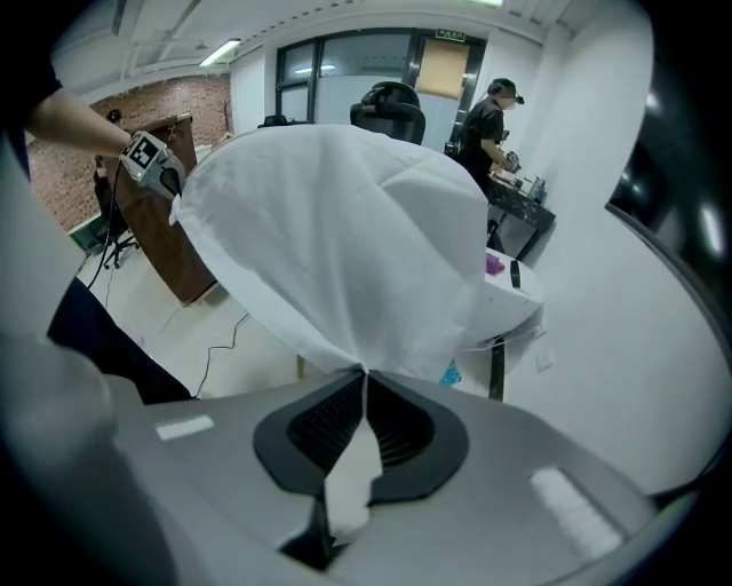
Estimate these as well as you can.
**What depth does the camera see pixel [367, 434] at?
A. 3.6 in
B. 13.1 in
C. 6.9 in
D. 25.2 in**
D

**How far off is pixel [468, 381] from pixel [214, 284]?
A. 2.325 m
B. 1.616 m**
B

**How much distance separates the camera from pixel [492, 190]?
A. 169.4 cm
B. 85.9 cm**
B

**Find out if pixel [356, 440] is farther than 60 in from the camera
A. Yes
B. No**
B

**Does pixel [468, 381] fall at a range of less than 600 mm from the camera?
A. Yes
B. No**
B

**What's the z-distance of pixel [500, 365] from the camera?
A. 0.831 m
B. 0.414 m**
A

